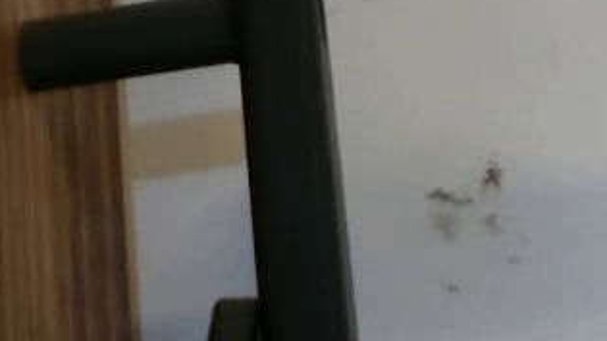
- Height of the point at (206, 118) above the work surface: 0.0 centimeters
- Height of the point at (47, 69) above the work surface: 6.6 centimeters
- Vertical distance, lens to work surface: 25.4 centimeters
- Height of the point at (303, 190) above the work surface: 8.3 centimeters
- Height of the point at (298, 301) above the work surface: 8.4 centimeters
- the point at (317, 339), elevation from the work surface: 8.4 centimeters
